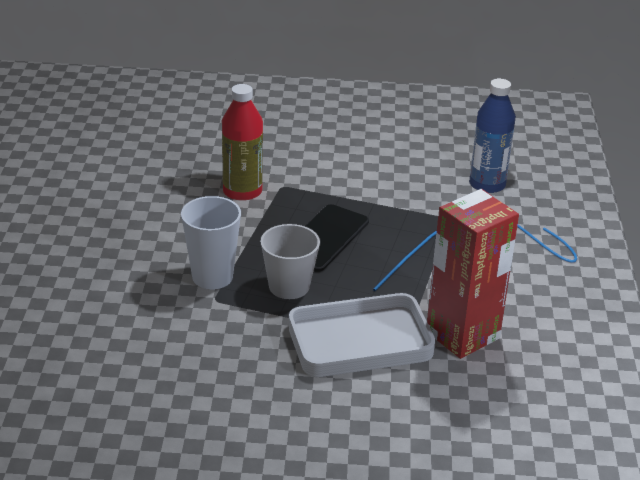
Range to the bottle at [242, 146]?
The estimated depth of the bottle at [242, 146] from the camera is 182 cm.

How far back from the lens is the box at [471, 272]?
In camera coordinates, the box at [471, 272] has a depth of 152 cm.

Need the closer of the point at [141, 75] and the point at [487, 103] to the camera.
Of the point at [141, 75] and the point at [487, 103], the one in front from the camera's view is the point at [487, 103].

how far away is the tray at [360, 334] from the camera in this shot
The depth of the tray at [360, 334] is 163 cm.

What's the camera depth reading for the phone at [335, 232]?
The phone at [335, 232] lies at roughly 181 cm from the camera.

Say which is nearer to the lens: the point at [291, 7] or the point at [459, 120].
Comparing the point at [291, 7] with the point at [459, 120], the nearer to the camera is the point at [459, 120].

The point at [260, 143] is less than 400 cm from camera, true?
yes

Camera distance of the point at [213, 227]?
The camera sees the point at [213, 227] at a depth of 171 cm.

